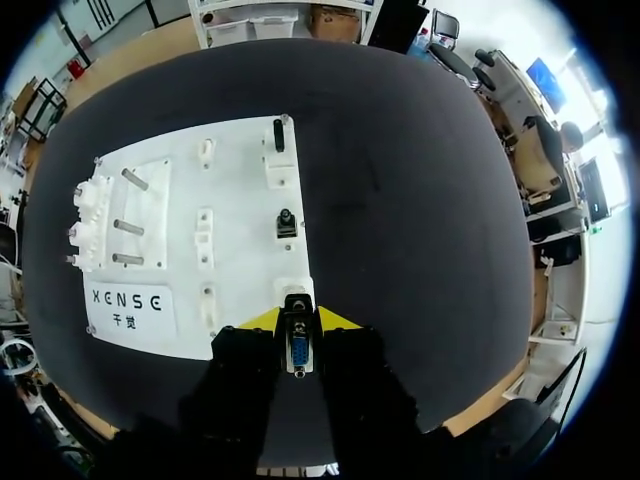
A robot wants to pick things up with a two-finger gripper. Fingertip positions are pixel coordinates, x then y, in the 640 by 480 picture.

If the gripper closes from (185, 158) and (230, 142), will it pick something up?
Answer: Yes

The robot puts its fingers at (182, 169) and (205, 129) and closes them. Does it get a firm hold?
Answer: No

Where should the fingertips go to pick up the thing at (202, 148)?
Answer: [[191, 156], [223, 144]]

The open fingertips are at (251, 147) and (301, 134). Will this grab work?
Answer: Yes

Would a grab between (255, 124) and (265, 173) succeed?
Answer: No

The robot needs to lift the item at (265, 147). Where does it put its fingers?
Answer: [[254, 146], [302, 147]]

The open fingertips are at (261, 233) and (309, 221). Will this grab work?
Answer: Yes

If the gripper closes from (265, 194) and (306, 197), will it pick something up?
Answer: No

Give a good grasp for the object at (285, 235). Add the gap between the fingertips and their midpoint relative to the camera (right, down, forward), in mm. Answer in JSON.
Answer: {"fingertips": [[265, 227], [308, 226]], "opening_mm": 38, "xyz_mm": [-19, -6, 187]}

